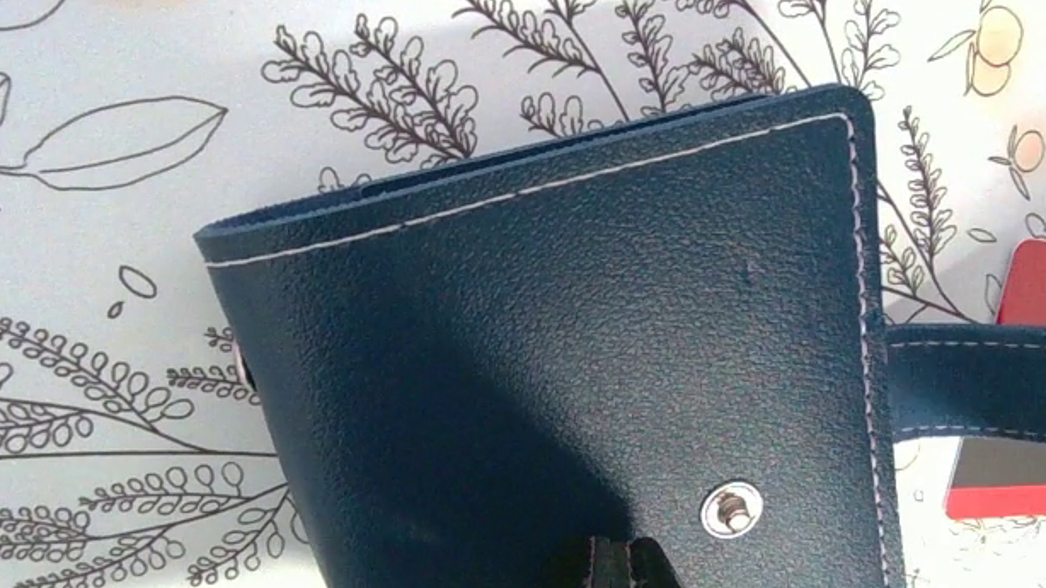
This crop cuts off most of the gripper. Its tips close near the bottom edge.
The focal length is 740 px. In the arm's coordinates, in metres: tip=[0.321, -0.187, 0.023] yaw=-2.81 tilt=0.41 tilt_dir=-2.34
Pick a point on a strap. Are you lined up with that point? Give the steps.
Strap: pixel (985, 380)
Where the gripper would land: (572, 513)
Offset right in the image: about 0.057 m
Offset up in the image: about 0.019 m
Image right, in the arm's axes = (cos(yaw), sin(yaw)) = (cos(-2.81), sin(-2.81)) = (-0.946, -0.326)
Image up, in the arm's axes = (-sin(yaw), cos(yaw)) = (0.326, -0.946)
Move = offset right * image right + offset up * image up = 0.057 * (-0.946, -0.326) + 0.019 * (0.326, -0.946) = (-0.048, -0.037) m
New position = tip + move = (0.321, -0.187) + (-0.048, -0.037) = (0.273, -0.224) m
Distance to move = sqrt((-0.048)^2 + (-0.037)^2) = 0.061 m
Lined up (within 0.02 m)? 0.061 >= 0.02, so no
